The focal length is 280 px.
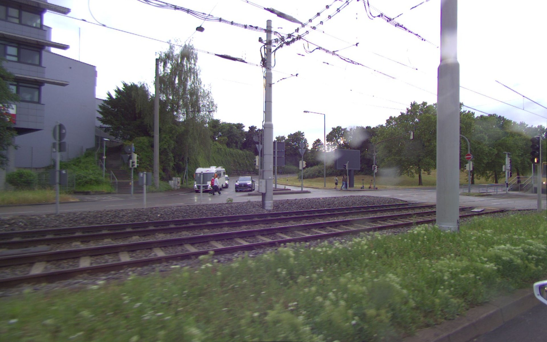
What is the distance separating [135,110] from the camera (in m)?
39.1

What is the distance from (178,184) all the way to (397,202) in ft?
88.8

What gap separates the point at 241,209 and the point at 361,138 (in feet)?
226

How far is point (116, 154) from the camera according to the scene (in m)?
38.3

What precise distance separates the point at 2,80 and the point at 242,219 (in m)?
20.1

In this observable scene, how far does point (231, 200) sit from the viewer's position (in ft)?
45.0

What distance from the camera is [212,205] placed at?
11905mm

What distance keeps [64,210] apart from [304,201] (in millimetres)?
9812

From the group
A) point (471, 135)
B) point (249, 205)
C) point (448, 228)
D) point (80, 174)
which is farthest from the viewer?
point (471, 135)

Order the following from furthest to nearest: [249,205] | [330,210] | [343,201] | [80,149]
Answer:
1. [80,149]
2. [343,201]
3. [249,205]
4. [330,210]

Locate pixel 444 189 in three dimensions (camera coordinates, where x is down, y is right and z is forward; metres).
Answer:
(0.37, 3.90, 6.47)

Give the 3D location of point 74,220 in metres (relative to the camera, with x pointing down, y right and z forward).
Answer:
(1.41, -6.26, 8.72)

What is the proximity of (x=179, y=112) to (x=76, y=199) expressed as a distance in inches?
735

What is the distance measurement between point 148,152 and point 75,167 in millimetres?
7058

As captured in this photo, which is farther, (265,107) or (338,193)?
(338,193)

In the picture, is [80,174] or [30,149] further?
[30,149]

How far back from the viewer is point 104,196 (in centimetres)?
2089

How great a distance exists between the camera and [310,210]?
42.5 ft

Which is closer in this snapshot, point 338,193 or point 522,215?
point 522,215

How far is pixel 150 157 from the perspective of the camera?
1281 inches

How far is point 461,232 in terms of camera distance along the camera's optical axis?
5159 mm

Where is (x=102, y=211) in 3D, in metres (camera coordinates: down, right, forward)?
(1.26, -5.86, 9.51)

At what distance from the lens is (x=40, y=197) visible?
694 inches
